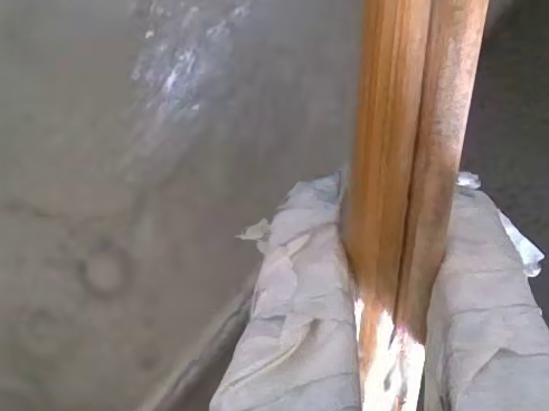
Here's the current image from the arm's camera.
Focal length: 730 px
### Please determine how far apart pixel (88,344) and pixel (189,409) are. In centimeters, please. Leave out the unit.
6.5

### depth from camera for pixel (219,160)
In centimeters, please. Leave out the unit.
41.3

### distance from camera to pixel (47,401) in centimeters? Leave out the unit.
38.2

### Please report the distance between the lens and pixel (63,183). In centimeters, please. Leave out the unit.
37.6

